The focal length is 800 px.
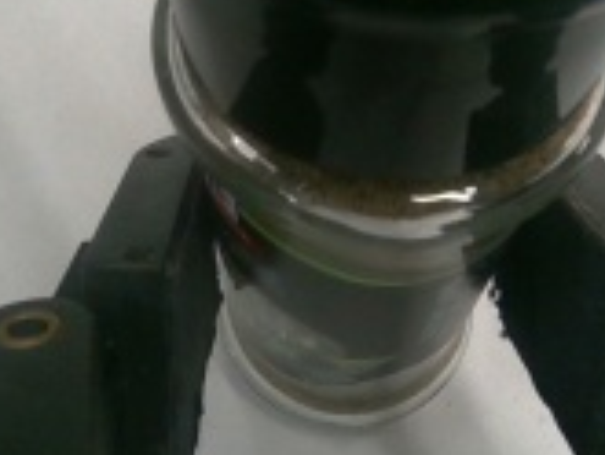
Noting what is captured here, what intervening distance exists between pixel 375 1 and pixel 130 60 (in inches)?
5.15

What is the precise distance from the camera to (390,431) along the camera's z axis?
13.1 cm

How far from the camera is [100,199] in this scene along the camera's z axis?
0.15 metres

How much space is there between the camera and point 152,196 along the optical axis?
83mm

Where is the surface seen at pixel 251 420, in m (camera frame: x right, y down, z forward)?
(-0.008, 0.031, 0.132)

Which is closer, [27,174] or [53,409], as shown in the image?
[53,409]

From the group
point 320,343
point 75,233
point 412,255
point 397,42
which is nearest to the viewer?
point 397,42

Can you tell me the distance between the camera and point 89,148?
0.15 meters

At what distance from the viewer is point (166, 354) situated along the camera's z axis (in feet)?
0.24

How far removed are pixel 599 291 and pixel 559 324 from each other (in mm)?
10

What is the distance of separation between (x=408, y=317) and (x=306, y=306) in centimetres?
1.0

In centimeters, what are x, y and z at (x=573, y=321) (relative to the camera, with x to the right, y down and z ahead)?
(2.7, 0.9, 8.1)

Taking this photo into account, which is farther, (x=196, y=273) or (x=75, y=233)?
(x=75, y=233)

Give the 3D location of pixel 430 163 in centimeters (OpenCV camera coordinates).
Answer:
(0.9, -0.5, 5.6)

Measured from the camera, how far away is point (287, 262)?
6.9 centimetres

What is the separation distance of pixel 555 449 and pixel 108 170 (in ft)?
0.30

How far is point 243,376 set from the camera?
0.425 ft

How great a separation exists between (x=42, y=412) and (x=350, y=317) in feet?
0.10

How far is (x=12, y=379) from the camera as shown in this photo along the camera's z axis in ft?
0.20

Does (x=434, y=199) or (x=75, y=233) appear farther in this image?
(x=75, y=233)

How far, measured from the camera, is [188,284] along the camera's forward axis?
0.257 feet

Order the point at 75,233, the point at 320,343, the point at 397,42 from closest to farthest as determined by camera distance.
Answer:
the point at 397,42 < the point at 320,343 < the point at 75,233

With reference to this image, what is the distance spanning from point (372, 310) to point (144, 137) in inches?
3.65
